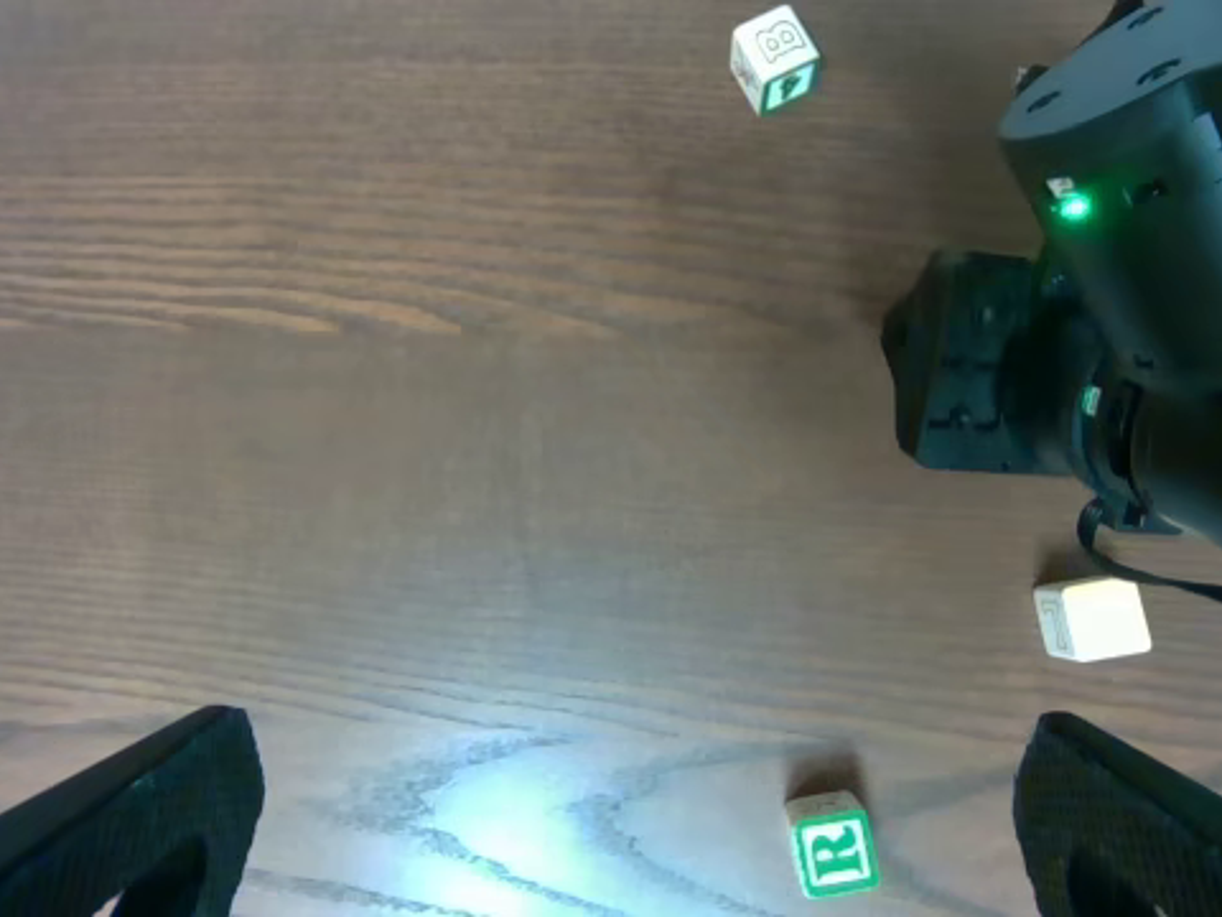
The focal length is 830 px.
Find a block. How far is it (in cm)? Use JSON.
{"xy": [1090, 610], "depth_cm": 32.8}
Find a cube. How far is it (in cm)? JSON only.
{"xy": [772, 49], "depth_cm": 37.2}
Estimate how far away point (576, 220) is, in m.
0.398
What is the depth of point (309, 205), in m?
0.408
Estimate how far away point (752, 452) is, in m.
0.376
